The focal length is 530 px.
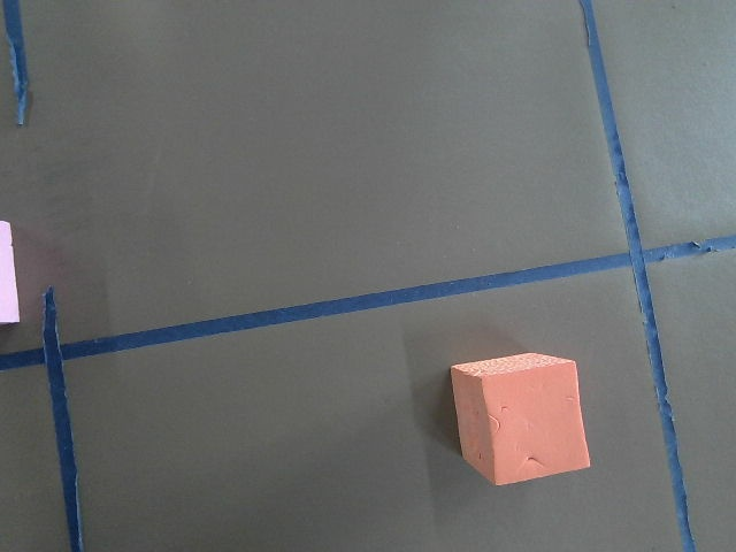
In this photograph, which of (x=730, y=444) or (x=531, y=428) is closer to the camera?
(x=531, y=428)

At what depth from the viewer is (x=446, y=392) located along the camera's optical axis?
36.1cm

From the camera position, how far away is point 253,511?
339 millimetres

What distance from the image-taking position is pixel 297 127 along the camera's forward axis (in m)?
0.359

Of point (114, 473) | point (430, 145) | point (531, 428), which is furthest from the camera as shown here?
point (430, 145)

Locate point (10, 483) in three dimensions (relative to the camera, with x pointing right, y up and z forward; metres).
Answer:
(-0.216, -0.124, 0.321)

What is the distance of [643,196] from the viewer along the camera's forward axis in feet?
1.279

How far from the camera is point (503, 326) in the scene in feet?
1.211

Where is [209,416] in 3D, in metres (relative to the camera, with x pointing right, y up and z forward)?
(-0.101, -0.087, 0.339)

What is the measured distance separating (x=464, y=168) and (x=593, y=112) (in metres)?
0.108

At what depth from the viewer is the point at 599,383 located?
376 millimetres

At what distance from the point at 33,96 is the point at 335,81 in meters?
0.192

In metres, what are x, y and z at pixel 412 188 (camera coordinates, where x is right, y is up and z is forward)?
(0.030, 0.063, 0.367)

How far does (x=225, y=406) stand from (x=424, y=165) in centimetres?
20.8

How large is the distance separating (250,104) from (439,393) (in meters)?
0.231

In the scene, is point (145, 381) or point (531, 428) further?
point (145, 381)

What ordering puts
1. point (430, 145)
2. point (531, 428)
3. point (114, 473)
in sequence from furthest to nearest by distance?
1. point (430, 145)
2. point (114, 473)
3. point (531, 428)

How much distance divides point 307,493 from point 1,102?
315mm

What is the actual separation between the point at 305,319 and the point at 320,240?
0.173 feet

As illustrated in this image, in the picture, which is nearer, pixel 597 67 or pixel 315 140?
pixel 315 140

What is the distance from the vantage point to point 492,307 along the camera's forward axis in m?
0.369

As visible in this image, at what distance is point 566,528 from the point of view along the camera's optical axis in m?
0.365

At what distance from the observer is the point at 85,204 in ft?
1.108
